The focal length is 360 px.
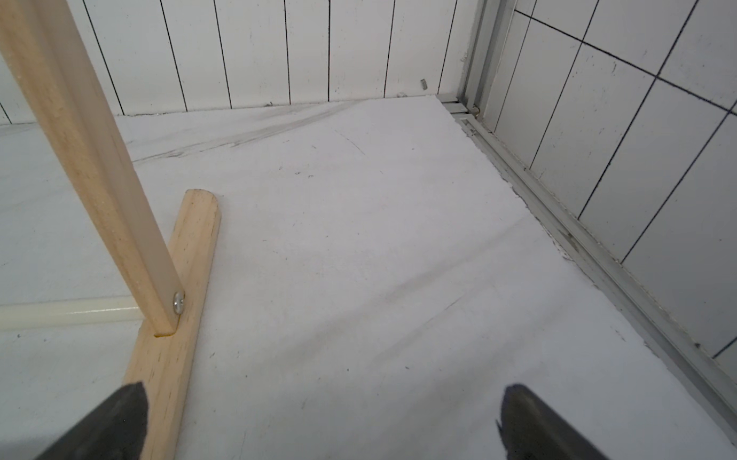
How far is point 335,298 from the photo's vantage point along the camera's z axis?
0.739 feet

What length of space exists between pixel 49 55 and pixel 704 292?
14.36 inches

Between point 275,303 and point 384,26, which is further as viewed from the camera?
point 384,26

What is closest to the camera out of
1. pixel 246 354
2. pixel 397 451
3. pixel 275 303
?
pixel 397 451

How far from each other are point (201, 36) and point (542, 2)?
350mm

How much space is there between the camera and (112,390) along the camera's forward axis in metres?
0.176

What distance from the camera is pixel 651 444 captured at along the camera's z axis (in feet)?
0.615

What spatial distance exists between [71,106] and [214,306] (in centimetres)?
13.4

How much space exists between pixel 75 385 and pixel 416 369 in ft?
0.587

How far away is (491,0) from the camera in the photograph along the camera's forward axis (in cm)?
39.8

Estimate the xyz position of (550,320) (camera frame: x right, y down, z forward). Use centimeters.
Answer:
(10.5, 4.9, 23.1)

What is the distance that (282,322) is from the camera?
21.0 cm

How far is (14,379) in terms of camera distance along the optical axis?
17.4cm

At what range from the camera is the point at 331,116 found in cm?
40.1

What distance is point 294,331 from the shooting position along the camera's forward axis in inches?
8.13

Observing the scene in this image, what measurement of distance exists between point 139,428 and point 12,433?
0.458 ft

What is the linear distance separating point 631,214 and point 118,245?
34.7 cm

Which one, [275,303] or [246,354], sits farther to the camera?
[275,303]

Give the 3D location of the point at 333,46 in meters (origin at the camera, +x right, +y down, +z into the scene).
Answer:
(-0.042, -0.200, 0.401)

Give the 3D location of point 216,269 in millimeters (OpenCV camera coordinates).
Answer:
(-104, 24, 233)

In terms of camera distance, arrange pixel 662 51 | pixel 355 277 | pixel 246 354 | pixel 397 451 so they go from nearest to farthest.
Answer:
1. pixel 397 451
2. pixel 246 354
3. pixel 355 277
4. pixel 662 51

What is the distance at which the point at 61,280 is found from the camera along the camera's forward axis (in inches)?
8.57
